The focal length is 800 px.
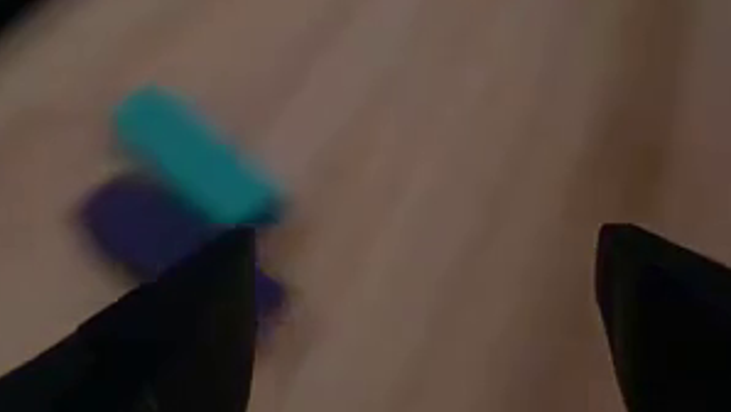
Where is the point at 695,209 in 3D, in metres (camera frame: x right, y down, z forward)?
(0.114, 0.001, 0.275)

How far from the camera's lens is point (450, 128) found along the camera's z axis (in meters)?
0.300

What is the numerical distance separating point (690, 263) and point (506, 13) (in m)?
0.271

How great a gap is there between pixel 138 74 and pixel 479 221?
15.2cm

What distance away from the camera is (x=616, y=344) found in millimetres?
102

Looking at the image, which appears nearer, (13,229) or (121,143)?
(13,229)

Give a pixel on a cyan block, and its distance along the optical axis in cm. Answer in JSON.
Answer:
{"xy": [195, 155], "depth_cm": 27.3}

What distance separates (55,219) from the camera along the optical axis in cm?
27.3

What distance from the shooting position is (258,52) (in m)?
0.329

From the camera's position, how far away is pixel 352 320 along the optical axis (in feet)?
0.815

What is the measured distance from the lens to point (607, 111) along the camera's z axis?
30.5 cm

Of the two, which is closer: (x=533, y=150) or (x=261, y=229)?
(x=261, y=229)

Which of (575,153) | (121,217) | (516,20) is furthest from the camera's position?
(516,20)

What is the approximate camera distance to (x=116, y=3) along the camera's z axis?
1.153ft

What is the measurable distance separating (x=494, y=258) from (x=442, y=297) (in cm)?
2.3

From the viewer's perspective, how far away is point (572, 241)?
267 mm

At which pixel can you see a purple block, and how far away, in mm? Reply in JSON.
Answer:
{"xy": [160, 226], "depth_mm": 254}

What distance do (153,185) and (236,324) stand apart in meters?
0.194

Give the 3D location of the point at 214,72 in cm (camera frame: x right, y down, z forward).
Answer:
(-6.2, -5.5, 32.1)
